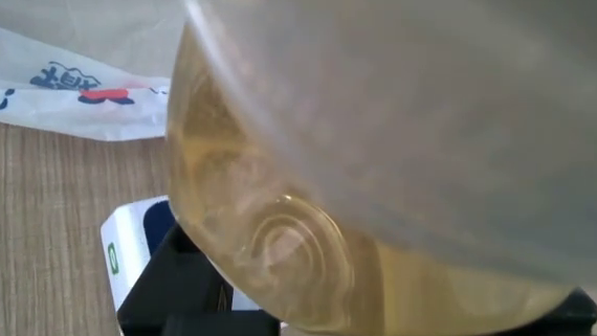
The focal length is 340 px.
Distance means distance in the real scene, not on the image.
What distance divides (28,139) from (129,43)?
103 mm

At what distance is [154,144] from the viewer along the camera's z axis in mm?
257

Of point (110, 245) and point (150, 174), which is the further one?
point (150, 174)

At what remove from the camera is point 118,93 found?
22.0 cm

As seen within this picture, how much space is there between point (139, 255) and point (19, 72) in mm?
148

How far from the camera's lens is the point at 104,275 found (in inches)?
8.22

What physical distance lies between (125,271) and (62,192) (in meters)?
0.080

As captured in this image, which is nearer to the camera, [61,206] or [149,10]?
[61,206]

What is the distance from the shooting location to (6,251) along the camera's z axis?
0.189 m

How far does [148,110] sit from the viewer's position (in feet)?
0.753

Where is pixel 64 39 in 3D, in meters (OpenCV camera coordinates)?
(-0.165, -0.091, 0.240)

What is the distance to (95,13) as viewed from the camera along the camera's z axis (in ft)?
0.860

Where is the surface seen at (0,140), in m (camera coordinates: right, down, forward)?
(-0.179, -0.016, 0.205)

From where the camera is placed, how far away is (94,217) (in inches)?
8.58

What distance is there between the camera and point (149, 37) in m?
0.279

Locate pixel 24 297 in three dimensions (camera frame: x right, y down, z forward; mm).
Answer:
(-149, 71, 187)

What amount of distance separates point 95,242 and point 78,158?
0.187ft

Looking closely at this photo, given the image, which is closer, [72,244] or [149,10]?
[72,244]

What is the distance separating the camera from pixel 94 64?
245 mm

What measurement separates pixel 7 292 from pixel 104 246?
0.161 ft
